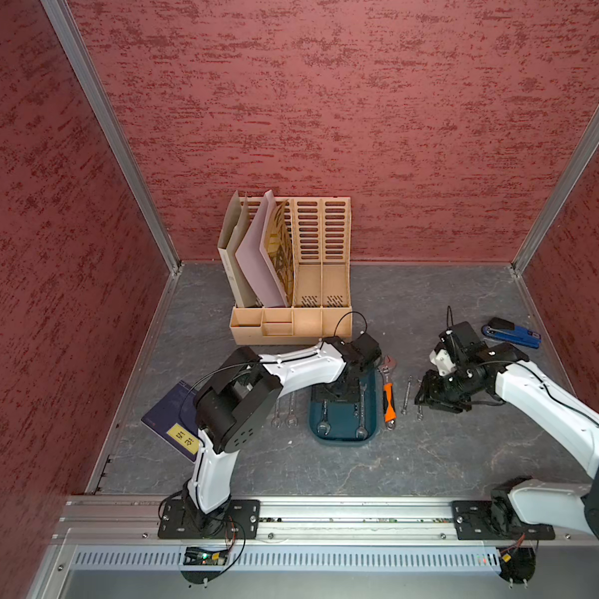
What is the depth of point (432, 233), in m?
1.175
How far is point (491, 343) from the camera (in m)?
1.044
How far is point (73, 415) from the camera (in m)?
0.787
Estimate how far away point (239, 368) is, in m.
0.524
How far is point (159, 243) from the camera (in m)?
1.175
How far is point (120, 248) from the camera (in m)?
0.959
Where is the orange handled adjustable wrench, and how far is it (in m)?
(391, 413), 0.895 m
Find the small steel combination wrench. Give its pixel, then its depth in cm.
(404, 411), 90.6 cm
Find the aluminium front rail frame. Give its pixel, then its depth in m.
(324, 548), 0.739 m
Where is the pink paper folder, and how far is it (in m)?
(250, 255), 0.909 m
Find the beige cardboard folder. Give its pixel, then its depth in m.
(229, 241), 0.852 m
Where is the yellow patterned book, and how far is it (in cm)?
(277, 214), 98.7 cm
